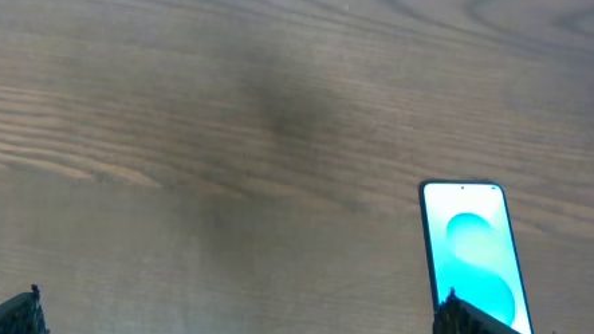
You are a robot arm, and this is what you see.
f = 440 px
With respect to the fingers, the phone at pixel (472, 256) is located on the right.
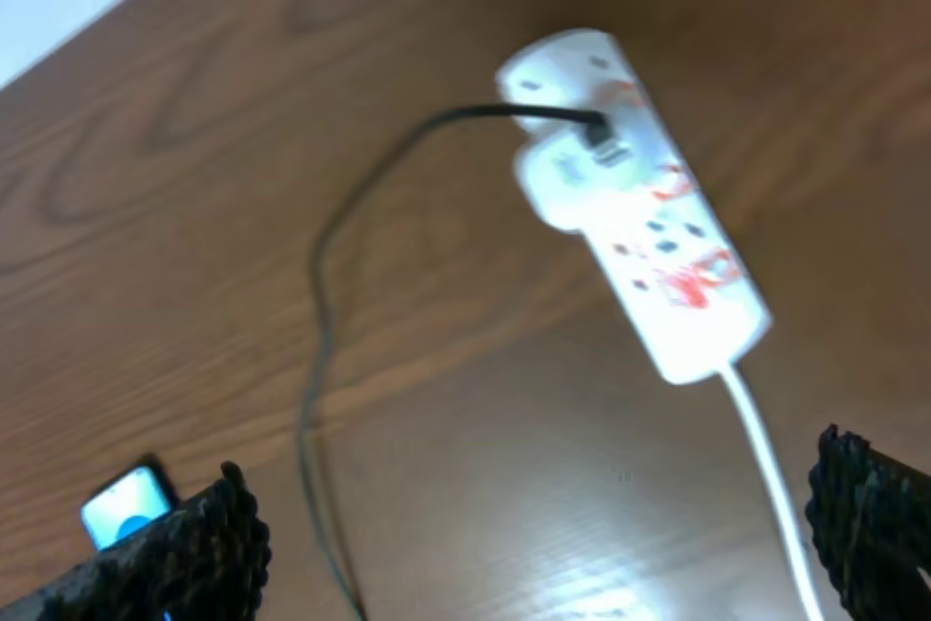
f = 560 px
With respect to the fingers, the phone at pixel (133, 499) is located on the left.
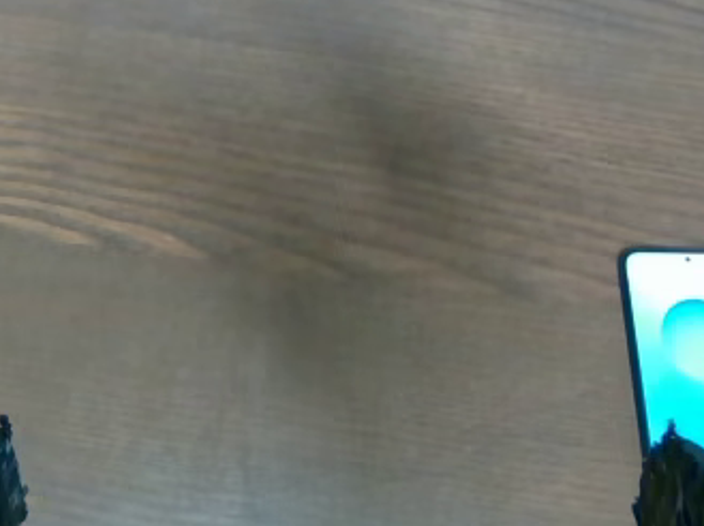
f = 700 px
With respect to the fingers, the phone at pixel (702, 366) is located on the right.
